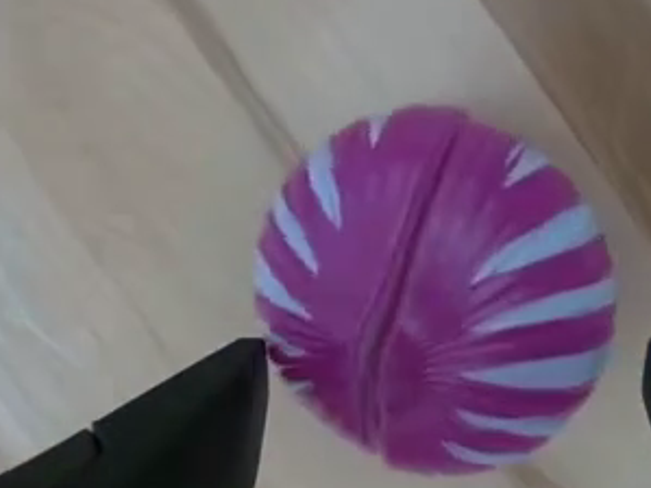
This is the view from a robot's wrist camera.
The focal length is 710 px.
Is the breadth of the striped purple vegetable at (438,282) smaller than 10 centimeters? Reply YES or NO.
YES.
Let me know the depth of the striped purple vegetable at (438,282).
0.090 meters.
